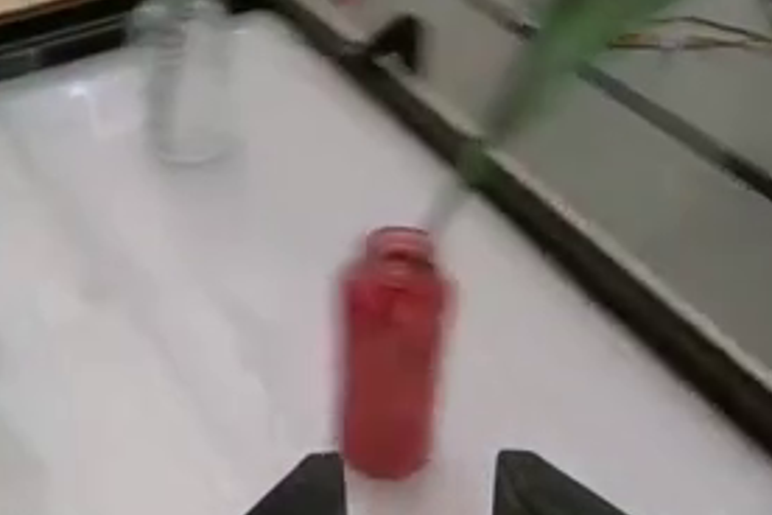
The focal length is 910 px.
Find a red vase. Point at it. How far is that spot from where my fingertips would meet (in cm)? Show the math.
Where the fingertips would meet: at (421, 488), depth ≈ 10.9 cm
Red vase: at (392, 281), depth ≈ 38.9 cm
Ahead = object depth - fingertip depth = 38.9 - 10.9 = 28.0 cm
Right of the fingertips ≈ 1.5 cm
Down from the fingertips ≈ -4.1 cm
Distance = √(ahead² + right² + down²) = √(28.0² + 1.5² + (-4.1)²) = 28.3 cm
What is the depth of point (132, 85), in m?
0.739
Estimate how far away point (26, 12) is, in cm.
79.5
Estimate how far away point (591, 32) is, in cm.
28.3
